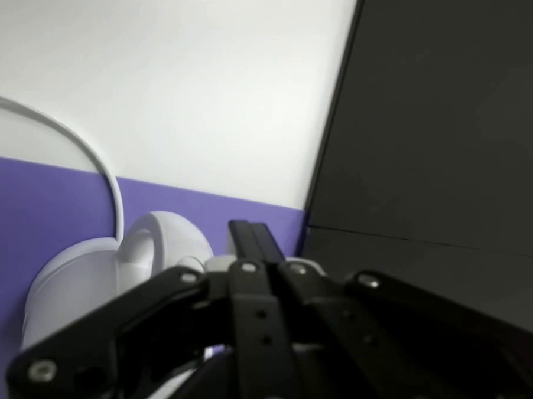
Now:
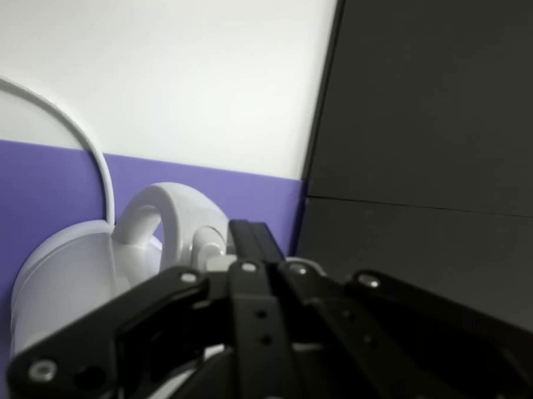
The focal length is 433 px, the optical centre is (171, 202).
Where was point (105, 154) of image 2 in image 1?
[117, 178]
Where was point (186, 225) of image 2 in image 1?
[171, 254]
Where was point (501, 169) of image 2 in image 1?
[510, 206]
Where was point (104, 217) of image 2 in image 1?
[113, 235]
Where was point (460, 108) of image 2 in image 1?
[468, 144]
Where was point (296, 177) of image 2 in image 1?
[299, 206]
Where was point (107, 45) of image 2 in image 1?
[123, 78]
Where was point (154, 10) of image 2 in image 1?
[169, 47]
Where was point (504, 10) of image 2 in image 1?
[518, 50]
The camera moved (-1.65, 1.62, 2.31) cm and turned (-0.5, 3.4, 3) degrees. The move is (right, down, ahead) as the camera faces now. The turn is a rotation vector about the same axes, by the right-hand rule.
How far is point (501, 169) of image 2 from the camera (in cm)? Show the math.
Match in image 1: (510, 206)
Lens distortion: small
With the camera's turn undone = (510, 206) rotated by (0.5, -3.4, -3) degrees = (470, 186)
Shift in x = 470 - 501 = -31 px
Pixels from centre = 470 - 171 = 299 px
Depth = (focal length * move right - pixels from centre * move ahead) / shift = (433 * (-1.65) - 299 * 2.31) / (-31) = (-714.45 - 690.69) / (-31) = -1405.14 / (-31) = 45.3 cm
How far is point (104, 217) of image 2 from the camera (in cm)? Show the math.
Match in image 1: (113, 235)
Lens distortion: small
With the camera's turn undone = (113, 235) rotated by (0.5, -3.4, -3) degrees = (88, 235)
Shift in y = 235 - 217 = 18 px
Pixels from centre = 235 - 202 = 33 px
Depth = (focal length * move down - pixels from centre * move ahead) / shift = (433 * 1.62 - 33 * 2.31) / 18 = (701.46 - 76.23) / 18 = 625.23 / 18 = 34.7 cm
